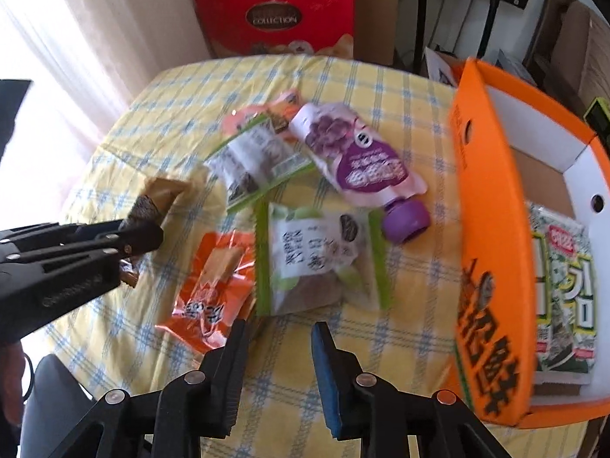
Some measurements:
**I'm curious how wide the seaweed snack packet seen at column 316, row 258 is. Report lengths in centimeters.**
My estimate is 5.1 cm.

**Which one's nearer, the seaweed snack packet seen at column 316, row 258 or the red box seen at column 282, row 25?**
Should be the seaweed snack packet.

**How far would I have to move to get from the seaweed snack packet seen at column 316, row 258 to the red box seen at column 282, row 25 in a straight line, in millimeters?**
540 mm

